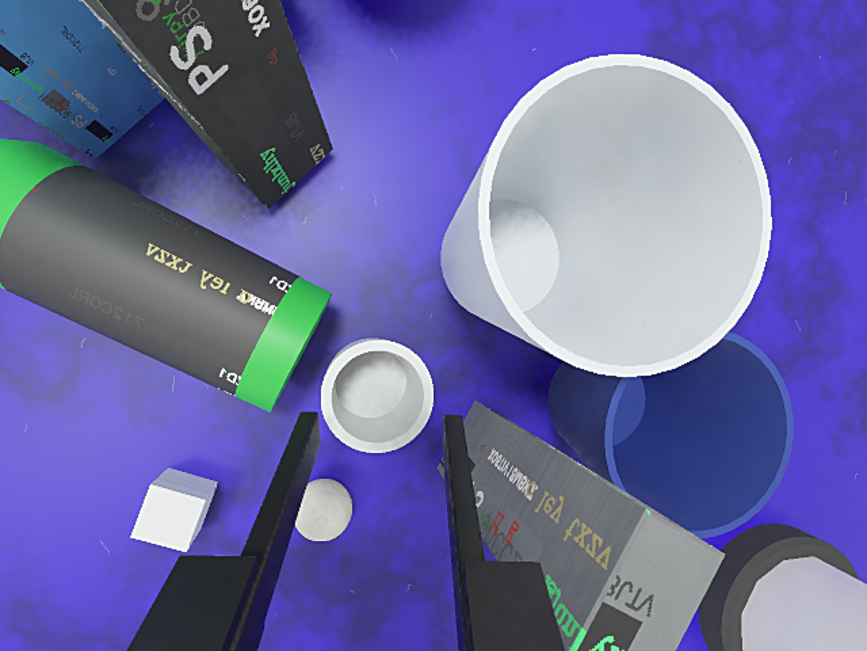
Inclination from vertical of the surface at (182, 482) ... 0°
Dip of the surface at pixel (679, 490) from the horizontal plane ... 81°
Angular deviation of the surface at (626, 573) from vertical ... 89°
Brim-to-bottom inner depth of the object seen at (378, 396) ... 4.1 centimetres
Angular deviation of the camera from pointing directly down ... 11°
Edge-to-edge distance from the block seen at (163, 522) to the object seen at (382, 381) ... 6.3 centimetres
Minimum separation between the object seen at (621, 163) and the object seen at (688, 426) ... 0.9 centimetres
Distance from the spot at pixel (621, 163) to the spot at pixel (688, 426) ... 13.1 centimetres
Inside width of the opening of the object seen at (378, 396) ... 3.8 centimetres
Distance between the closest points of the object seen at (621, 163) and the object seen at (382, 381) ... 3.1 centimetres
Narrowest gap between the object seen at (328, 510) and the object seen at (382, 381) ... 2.6 centimetres
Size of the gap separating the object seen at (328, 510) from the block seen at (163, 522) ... 3.6 centimetres
